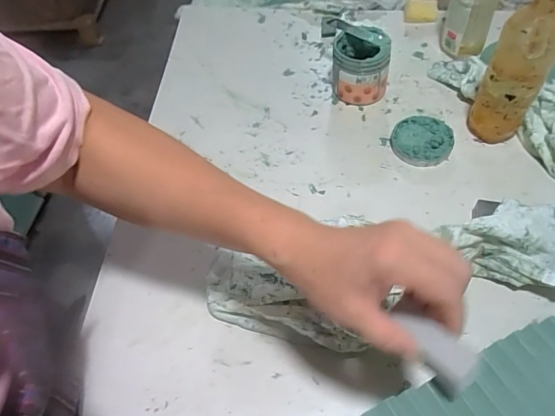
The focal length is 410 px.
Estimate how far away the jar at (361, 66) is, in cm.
59.2
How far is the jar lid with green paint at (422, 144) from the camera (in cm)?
56.2
